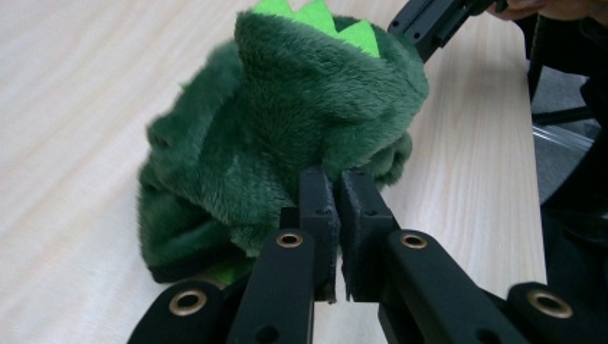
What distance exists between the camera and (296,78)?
0.098m

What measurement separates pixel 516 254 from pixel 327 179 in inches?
6.53

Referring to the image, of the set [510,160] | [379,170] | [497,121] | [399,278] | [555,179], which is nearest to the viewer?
[399,278]

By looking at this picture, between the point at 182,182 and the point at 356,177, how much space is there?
7.5cm

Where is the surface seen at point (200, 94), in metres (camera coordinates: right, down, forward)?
(-0.046, -0.035, 0.140)

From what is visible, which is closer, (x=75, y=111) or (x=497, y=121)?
(x=75, y=111)

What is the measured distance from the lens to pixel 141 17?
0.262 m

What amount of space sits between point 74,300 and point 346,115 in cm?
15.2

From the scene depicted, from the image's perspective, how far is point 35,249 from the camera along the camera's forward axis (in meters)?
0.155

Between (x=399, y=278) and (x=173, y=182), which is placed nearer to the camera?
(x=399, y=278)

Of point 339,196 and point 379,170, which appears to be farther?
point 379,170

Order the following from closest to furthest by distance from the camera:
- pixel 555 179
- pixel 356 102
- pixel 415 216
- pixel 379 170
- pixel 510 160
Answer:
pixel 356 102 → pixel 379 170 → pixel 415 216 → pixel 510 160 → pixel 555 179

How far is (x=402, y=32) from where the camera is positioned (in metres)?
0.153

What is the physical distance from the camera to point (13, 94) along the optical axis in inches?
7.96

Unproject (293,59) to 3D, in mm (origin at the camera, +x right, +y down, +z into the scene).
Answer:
(-3, -33, 93)

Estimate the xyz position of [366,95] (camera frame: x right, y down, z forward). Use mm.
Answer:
(23, -28, 114)

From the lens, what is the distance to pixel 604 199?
377 millimetres

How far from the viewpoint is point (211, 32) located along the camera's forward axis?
0.870ft

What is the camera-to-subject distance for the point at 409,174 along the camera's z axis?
216 mm

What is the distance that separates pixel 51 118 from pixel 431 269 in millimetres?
235

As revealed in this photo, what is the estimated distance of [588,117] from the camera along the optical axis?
121.0 centimetres

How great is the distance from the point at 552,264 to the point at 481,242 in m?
0.160

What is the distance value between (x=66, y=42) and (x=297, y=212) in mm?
254
